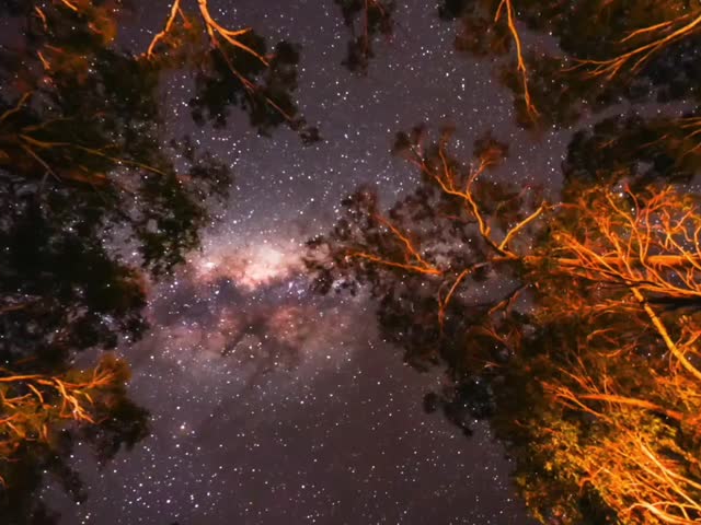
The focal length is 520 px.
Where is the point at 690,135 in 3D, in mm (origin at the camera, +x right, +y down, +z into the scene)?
(4380, -1643, 6689)

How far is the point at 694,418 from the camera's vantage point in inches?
226

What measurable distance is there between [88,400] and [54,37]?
4.43 meters

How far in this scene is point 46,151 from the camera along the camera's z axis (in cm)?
520

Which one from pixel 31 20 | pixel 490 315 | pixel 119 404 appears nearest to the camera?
pixel 31 20

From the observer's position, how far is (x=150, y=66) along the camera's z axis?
19.7ft

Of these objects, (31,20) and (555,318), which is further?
(555,318)

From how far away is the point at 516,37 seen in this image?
22.2 ft

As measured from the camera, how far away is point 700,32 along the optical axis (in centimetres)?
641

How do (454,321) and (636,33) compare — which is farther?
(454,321)

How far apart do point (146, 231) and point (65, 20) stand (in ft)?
8.25

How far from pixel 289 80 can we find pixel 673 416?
252 inches

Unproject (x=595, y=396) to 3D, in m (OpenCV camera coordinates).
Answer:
(3.09, 1.69, 6.53)

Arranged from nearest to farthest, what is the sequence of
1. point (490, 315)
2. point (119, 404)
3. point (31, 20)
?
point (31, 20), point (119, 404), point (490, 315)

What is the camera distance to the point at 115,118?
5.92m

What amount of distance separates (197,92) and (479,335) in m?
5.97

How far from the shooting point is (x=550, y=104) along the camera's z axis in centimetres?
728

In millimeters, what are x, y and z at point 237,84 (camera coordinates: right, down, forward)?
(-1555, -2443, 7051)

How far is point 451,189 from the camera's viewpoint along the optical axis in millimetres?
8303

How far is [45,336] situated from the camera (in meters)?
6.29

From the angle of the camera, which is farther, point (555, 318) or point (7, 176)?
point (555, 318)

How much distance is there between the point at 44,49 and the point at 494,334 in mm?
7483

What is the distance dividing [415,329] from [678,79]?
5.50 metres
